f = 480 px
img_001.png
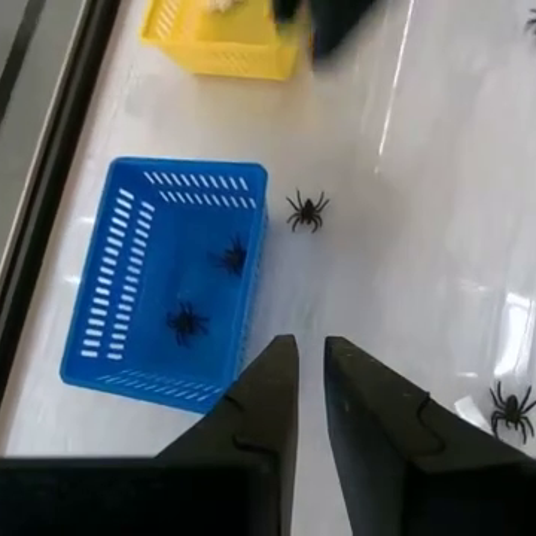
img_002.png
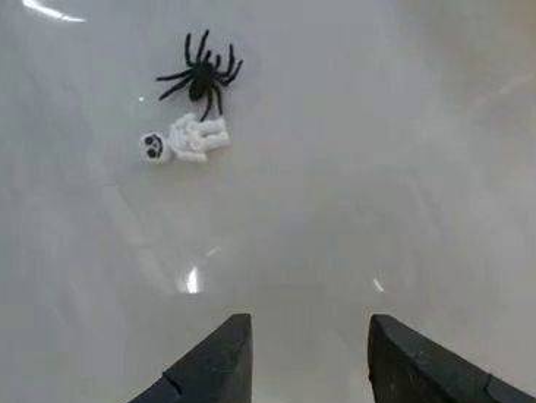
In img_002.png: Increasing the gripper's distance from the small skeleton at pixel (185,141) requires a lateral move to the right.
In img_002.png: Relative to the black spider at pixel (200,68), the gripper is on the right.
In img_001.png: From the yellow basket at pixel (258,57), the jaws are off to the right as seen in the photo.
